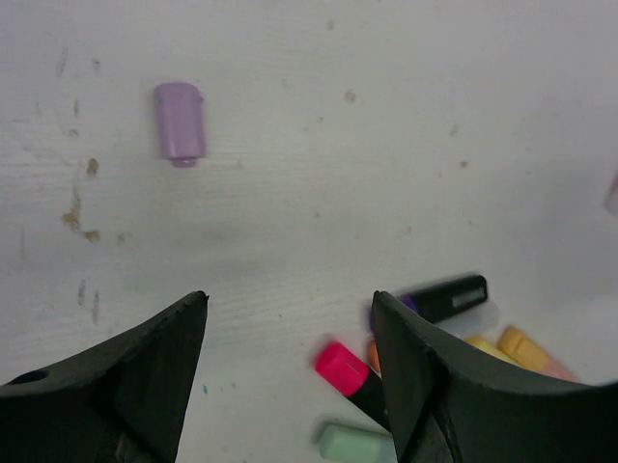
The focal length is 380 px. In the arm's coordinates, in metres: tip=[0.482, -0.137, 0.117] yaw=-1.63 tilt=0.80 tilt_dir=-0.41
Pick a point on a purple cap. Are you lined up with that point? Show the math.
Purple cap: pixel (179, 100)
Spot straight below the gripper: (247, 257)
Error right in the image ~ -0.039 m
Error up in the image ~ 0.090 m
Image right, in the arm's axes = (cos(yaw), sin(yaw)) = (cos(-1.63), sin(-1.63)) = (-0.059, -0.998)
Image up, in the arm's axes = (-sin(yaw), cos(yaw)) = (0.998, -0.059)
Move = error right * image right + error up * image up = -0.039 * (-0.059, -0.998) + 0.090 * (0.998, -0.059) = (0.092, 0.034) m
New position = tip + move = (0.482, -0.137) + (0.092, 0.034) = (0.574, -0.103) m
Length of the move = sqrt(0.092**2 + 0.034**2) = 0.098 m
Lined up (within 0.02 m)? 0.098 >= 0.02, so no
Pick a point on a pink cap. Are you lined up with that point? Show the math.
Pink cap: pixel (340, 367)
Spot straight below the gripper: (247, 257)
Error right in the image ~ 0.061 m
Error up in the image ~ -0.077 m
Image right, in the arm's axes = (cos(yaw), sin(yaw)) = (cos(-1.63), sin(-1.63)) = (-0.059, -0.998)
Image up, in the arm's axes = (-sin(yaw), cos(yaw)) = (0.998, -0.059)
Move = error right * image right + error up * image up = 0.061 * (-0.059, -0.998) + (-0.077) * (0.998, -0.059) = (-0.080, -0.056) m
New position = tip + move = (0.482, -0.137) + (-0.080, -0.056) = (0.402, -0.193) m
Length of the move = sqrt((-0.080)**2 + (-0.056)**2) = 0.098 m
Lined up (within 0.02 m)? 0.098 >= 0.02, so no
